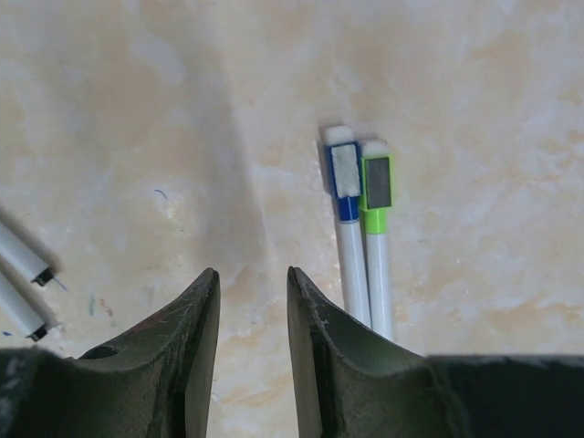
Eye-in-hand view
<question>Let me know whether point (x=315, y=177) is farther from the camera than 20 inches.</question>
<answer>Nope</answer>
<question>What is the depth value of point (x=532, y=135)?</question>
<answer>Around 7.5 inches</answer>
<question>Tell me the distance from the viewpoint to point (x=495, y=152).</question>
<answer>Around 7.5 inches</answer>
